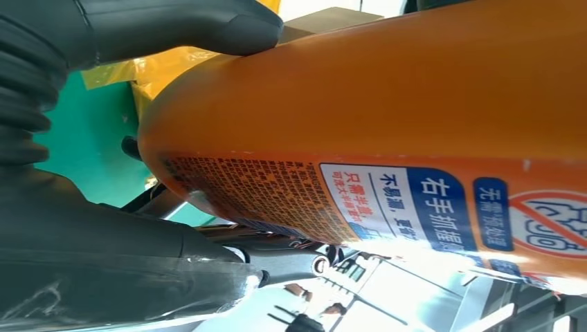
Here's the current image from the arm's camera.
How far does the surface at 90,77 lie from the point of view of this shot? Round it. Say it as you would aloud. Twenty-two centimetres
